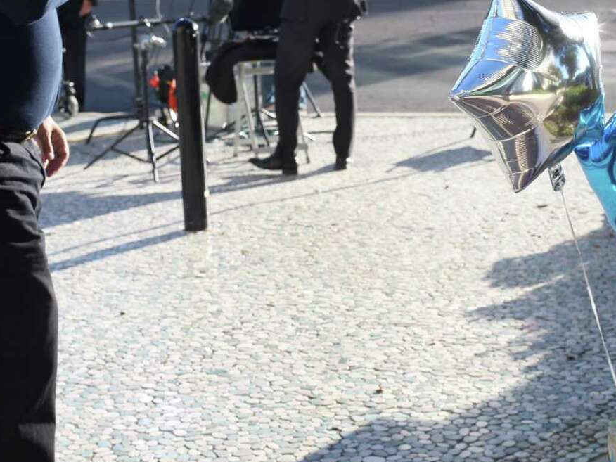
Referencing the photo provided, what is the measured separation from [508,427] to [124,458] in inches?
48.9

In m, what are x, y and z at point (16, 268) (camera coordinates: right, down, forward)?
(-0.74, 0.10, 3.30)

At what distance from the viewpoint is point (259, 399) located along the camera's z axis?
457 cm

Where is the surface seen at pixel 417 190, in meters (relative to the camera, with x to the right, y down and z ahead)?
(0.63, -0.23, 7.42)

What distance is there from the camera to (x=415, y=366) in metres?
4.81

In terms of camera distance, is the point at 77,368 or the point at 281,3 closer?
the point at 77,368

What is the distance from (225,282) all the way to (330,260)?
55 cm

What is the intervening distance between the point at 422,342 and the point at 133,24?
13.7ft

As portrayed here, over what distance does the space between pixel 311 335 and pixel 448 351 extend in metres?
0.57

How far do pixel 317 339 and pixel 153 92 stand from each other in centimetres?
558

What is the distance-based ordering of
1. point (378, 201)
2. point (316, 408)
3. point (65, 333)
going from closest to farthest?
point (316, 408)
point (65, 333)
point (378, 201)

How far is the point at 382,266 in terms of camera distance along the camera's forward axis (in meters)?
6.03

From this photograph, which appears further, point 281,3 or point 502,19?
point 281,3

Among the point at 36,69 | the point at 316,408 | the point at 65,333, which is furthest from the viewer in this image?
the point at 65,333

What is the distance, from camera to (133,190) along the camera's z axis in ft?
25.2

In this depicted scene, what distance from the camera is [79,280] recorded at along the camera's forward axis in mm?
6004

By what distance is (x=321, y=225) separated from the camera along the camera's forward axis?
6.77 metres

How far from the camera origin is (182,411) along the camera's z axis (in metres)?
4.50

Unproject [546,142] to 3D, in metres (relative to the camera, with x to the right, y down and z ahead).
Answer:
(0.66, -0.24, 3.54)

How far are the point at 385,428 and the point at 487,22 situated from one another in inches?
57.2

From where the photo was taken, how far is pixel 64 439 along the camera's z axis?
14.1 feet

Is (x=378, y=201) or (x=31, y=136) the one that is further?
(x=378, y=201)

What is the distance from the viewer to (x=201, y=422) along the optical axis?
4390mm
